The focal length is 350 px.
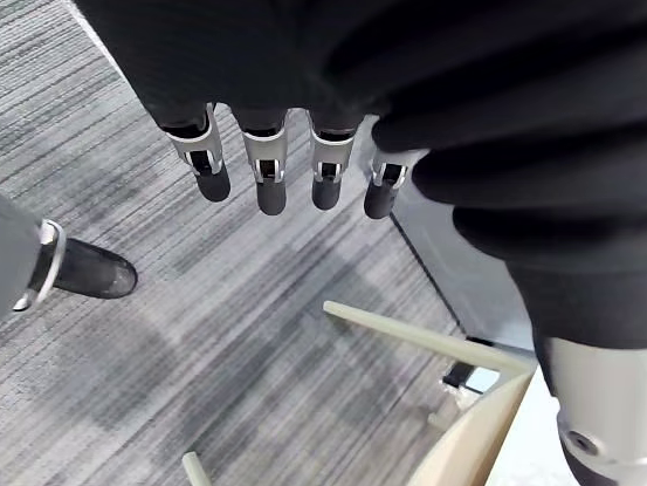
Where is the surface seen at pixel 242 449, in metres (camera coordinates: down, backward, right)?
(0.347, -0.593, -0.135)

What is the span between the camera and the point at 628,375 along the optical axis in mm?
67

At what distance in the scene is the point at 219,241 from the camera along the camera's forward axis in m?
0.584

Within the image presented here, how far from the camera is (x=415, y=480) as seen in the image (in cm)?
25.2

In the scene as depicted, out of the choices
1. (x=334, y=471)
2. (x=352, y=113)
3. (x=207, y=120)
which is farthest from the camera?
(x=334, y=471)

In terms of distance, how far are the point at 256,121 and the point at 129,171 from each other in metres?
0.506

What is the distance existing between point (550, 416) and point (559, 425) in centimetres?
20.1

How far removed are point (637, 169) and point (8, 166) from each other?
0.643 meters

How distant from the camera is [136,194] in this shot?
54.0cm

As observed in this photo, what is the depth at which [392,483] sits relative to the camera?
730mm

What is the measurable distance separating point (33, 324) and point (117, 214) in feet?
0.574

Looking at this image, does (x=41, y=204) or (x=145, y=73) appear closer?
(x=145, y=73)

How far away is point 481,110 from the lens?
48 millimetres

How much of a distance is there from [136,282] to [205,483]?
0.971 feet

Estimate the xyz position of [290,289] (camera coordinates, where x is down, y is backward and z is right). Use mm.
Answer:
(85, -636, -58)

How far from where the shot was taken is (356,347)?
0.689 metres

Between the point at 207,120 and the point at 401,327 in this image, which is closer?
the point at 207,120

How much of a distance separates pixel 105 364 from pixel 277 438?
0.304 m

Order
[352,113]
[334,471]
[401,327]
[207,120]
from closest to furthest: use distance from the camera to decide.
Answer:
[352,113], [207,120], [401,327], [334,471]

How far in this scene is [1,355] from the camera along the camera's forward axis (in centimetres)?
46.3

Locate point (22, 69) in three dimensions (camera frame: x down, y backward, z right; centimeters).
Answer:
(-23.4, -50.9, -40.7)

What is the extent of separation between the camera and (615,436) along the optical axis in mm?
80
